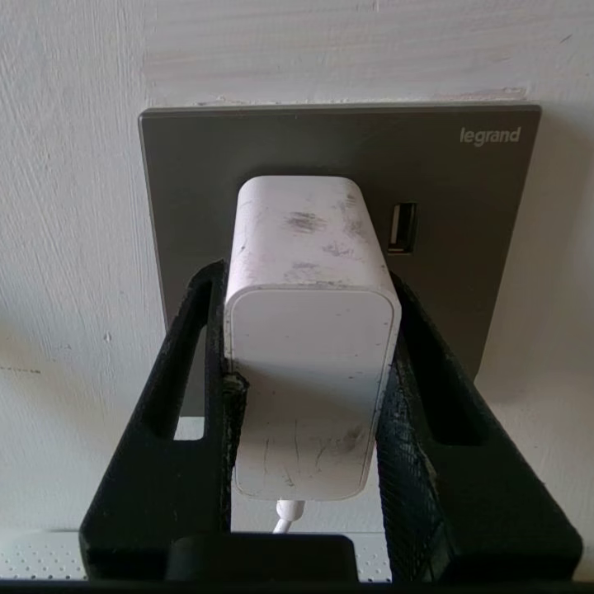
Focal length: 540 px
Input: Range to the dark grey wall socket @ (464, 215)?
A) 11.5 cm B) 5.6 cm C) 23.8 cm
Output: A) 11.5 cm
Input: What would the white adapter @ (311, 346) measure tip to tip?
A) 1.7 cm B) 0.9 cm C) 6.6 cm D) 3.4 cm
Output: C) 6.6 cm
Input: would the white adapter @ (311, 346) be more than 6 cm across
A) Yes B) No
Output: B) No
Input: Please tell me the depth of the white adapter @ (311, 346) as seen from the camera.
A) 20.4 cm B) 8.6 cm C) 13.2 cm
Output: B) 8.6 cm
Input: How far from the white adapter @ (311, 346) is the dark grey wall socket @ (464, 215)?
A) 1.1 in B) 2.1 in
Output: B) 2.1 in
